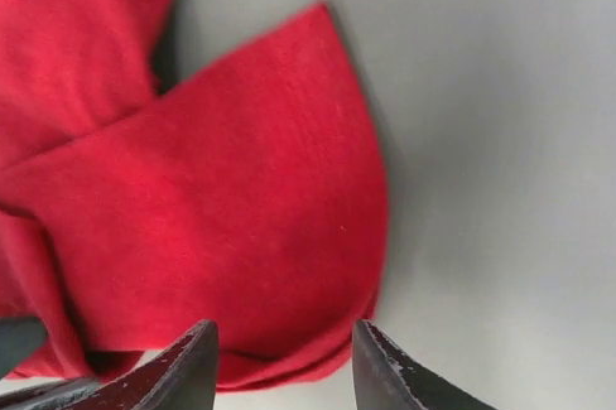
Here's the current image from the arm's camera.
**Question:** Along the approach axis only, how far from the fingertips to the red cloth at (82,199)?
**Answer:** 0.061 m

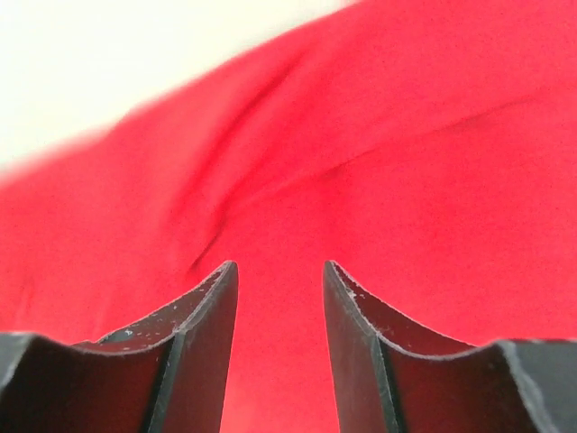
**Question:** Along the approach axis only, how far from the fingertips to the red cloth at (393,140)?
**Answer:** 0.112 m

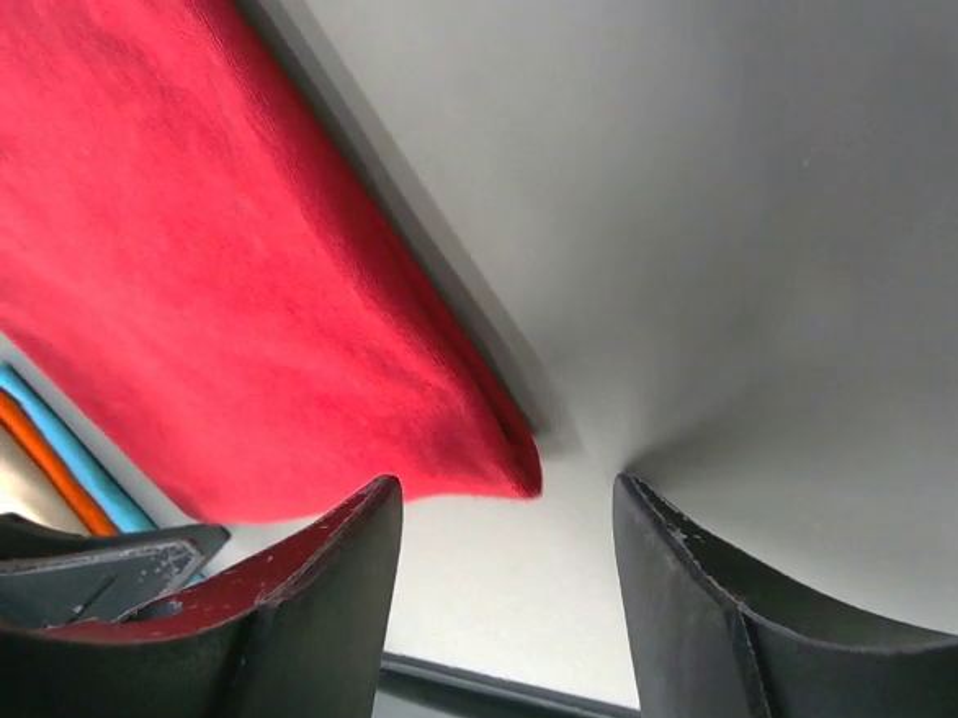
**Question:** Along the approach axis only, how far from the fingertips to the red cloth at (208,282)?
**Answer:** 0.060 m

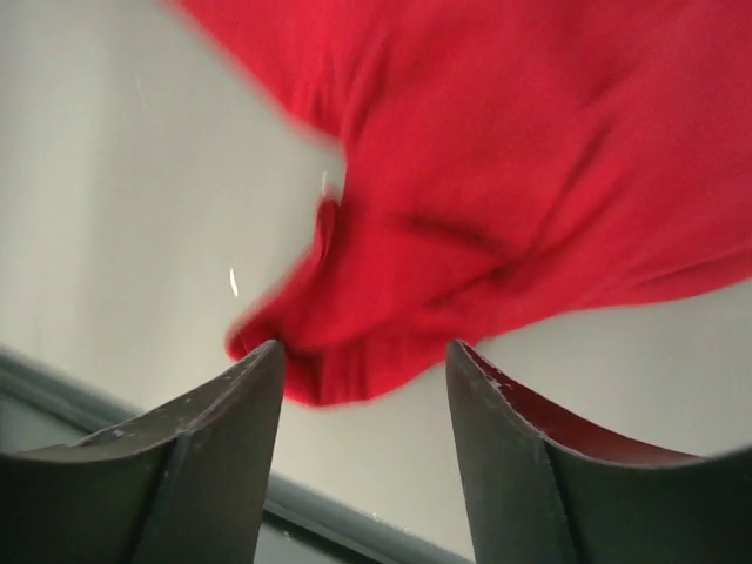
**Question:** Along the approach axis only, how far from the fingertips to the red cloth at (549,152)?
**Answer:** 0.098 m

